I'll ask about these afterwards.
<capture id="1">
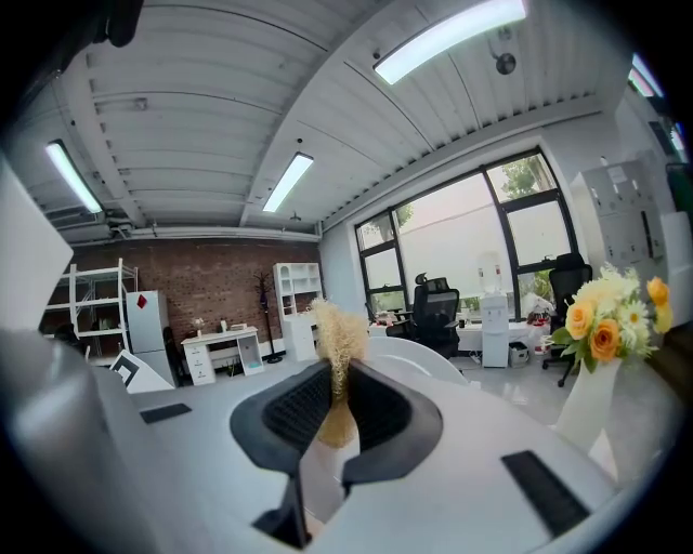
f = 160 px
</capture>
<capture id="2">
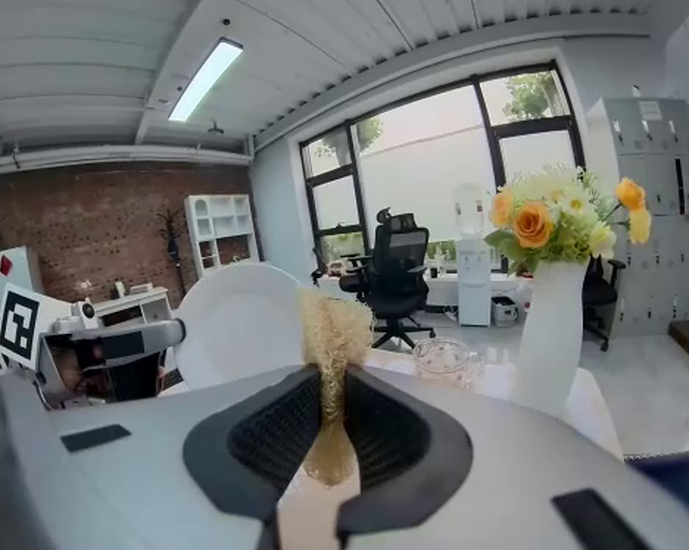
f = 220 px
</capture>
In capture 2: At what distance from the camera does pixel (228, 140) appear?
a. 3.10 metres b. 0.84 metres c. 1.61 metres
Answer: a.
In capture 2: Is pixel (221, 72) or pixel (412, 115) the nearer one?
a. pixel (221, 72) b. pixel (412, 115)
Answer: a.
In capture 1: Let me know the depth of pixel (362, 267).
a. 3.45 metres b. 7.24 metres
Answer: a.
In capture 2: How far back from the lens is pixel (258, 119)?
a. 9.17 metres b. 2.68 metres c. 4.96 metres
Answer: b.
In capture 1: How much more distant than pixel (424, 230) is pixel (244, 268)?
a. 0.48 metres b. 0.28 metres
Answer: a.
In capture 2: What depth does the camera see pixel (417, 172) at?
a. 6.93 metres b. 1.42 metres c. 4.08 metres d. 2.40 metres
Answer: d.
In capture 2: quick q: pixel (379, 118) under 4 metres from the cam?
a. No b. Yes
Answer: b.
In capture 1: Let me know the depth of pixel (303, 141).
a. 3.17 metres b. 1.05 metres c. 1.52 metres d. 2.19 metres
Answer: c.
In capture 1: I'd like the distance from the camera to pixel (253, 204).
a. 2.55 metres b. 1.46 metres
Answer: a.
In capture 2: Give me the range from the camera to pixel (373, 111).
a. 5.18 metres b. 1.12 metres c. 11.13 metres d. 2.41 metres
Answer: d.
